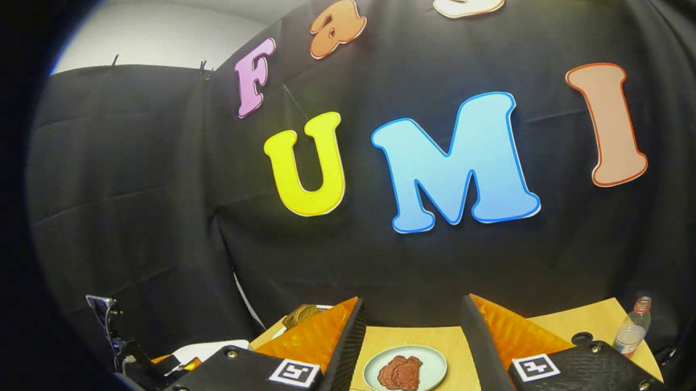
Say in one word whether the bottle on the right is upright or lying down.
Upright

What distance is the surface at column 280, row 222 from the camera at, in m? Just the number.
0.812

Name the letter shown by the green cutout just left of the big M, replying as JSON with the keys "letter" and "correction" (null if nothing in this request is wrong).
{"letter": "U", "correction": "The cutout is yellow, not green."}

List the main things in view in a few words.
Colourful letters, black curtain, gripper fingers with markers, plate of brown food, bottle, table

